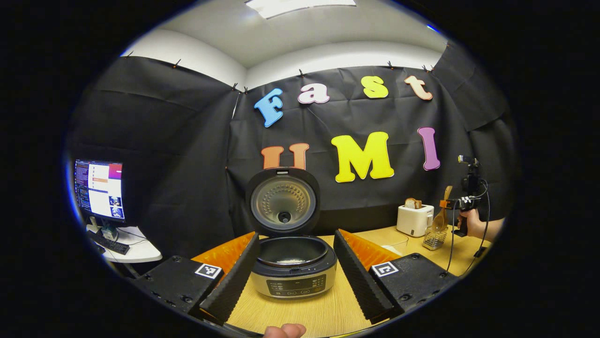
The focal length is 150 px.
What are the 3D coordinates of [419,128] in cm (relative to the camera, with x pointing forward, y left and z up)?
(63.6, -71.5, 28.4)

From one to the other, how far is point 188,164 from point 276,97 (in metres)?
0.84

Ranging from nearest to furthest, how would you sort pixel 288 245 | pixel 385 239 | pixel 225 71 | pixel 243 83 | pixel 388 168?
pixel 288 245 → pixel 385 239 → pixel 388 168 → pixel 225 71 → pixel 243 83

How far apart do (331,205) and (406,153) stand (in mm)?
540

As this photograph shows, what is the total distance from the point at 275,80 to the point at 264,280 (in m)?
1.45

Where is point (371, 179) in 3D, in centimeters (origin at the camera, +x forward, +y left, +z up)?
(72.6, -38.2, -5.2)

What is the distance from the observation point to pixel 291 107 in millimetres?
963

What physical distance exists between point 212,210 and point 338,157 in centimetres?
87.0

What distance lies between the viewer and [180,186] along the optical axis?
66.3 centimetres

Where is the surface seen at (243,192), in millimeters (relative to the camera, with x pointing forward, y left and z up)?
(937, 376, -166)

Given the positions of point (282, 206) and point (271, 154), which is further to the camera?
point (271, 154)

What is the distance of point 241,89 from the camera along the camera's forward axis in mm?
1159

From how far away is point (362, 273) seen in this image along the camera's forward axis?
0.07 metres

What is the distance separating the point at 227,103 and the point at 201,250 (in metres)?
1.27

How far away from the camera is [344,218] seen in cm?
74.2

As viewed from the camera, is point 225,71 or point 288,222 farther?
point 225,71

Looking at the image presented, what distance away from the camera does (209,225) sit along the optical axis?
769mm

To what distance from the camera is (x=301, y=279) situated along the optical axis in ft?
0.69

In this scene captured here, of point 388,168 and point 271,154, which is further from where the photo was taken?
point 271,154

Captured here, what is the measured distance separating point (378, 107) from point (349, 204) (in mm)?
680

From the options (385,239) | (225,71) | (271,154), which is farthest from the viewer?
(225,71)

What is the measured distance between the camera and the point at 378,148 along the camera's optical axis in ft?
2.38

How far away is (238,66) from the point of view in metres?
1.63
